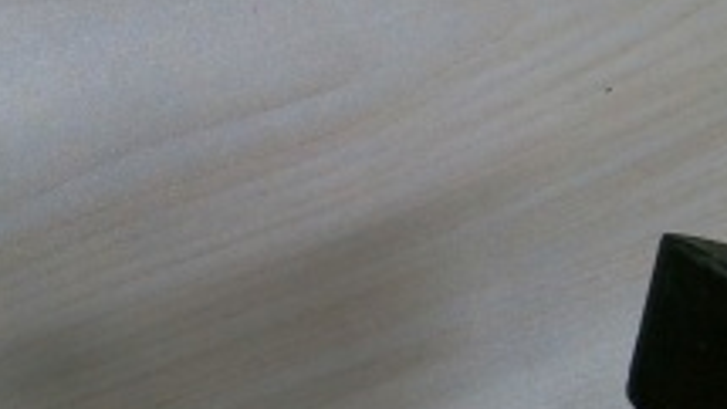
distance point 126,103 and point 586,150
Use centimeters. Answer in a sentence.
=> A straight line from point 126,103 to point 586,150 would be 8.1 cm long.
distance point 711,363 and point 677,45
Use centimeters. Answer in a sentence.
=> A straight line from point 711,363 to point 677,45 would be 7.6 cm long.
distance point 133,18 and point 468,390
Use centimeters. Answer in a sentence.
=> A straight line from point 133,18 to point 468,390 would be 8.6 cm long.
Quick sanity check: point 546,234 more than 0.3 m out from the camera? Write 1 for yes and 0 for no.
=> 0
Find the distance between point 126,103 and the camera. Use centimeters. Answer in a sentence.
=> Seen from the camera, point 126,103 lies at a depth of 12.1 cm.
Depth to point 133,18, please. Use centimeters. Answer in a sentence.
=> The distance from the camera to point 133,18 is 12.3 cm.
